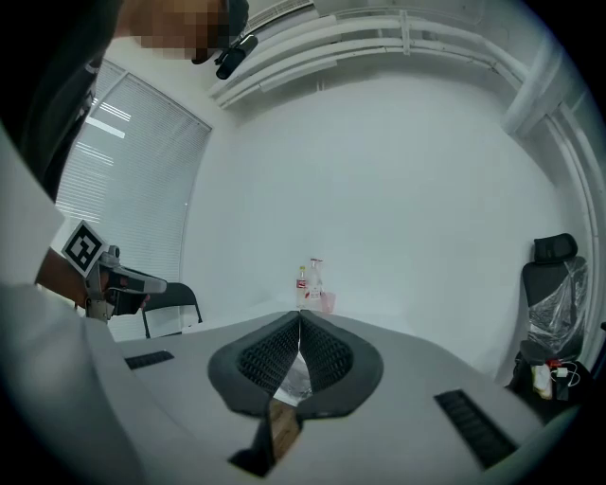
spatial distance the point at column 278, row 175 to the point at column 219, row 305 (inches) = 46.9
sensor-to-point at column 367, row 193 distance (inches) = 29.6
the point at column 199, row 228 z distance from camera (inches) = 45.7
